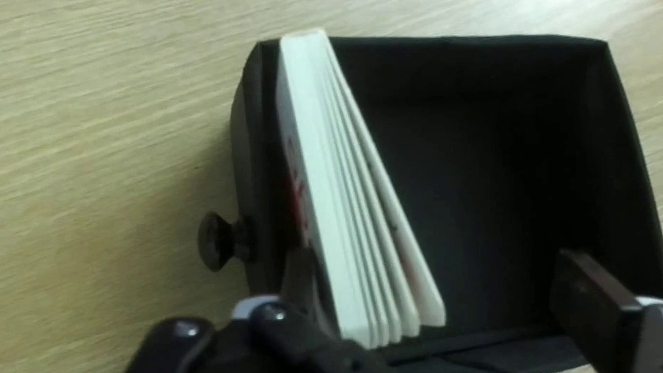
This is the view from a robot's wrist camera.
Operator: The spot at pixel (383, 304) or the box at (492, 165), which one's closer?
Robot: the spot at pixel (383, 304)
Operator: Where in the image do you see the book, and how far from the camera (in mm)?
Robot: (345, 193), 153 millimeters
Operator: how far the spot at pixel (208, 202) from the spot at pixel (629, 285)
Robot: 191 millimeters
